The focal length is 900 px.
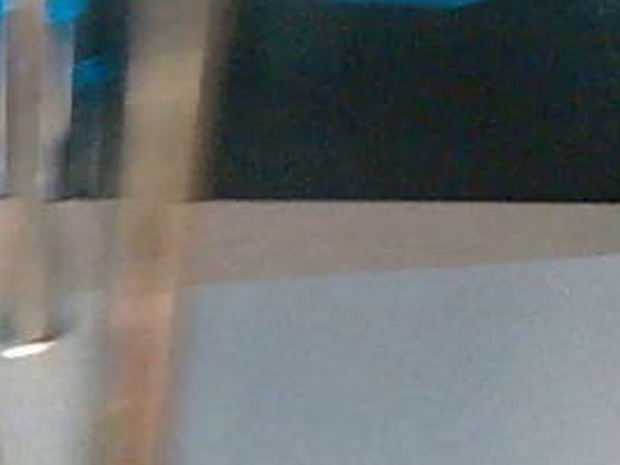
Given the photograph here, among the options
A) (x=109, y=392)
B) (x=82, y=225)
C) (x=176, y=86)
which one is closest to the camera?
(x=176, y=86)

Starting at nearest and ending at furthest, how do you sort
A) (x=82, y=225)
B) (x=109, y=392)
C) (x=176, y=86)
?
(x=176, y=86) → (x=109, y=392) → (x=82, y=225)

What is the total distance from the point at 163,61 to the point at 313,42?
0.428 metres

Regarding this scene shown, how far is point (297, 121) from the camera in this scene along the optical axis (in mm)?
578

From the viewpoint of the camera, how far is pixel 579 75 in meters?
0.622

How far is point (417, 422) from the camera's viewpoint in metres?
0.372

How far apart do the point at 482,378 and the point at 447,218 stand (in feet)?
0.787

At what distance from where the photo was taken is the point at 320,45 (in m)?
0.551

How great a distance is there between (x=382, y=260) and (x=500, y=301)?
0.133m

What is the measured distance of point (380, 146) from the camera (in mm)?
610

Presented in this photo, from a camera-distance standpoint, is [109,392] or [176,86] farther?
[109,392]

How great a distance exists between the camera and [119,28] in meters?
0.506

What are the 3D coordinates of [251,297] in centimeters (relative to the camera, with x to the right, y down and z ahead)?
(-2.8, 3.0, 41.4)

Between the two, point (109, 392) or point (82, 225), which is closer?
point (109, 392)

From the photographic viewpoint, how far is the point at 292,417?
0.360 metres

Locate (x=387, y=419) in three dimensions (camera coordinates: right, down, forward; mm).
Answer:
(31, 77, 369)

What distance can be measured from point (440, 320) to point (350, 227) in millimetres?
176

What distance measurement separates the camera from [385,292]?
1.435 feet

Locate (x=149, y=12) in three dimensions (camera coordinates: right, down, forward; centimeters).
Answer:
(-2.3, -3.1, 12.9)

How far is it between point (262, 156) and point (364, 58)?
8.9cm

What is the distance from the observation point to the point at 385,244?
58.8cm

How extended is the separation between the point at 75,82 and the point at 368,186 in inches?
8.43

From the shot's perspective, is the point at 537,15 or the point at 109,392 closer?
the point at 109,392
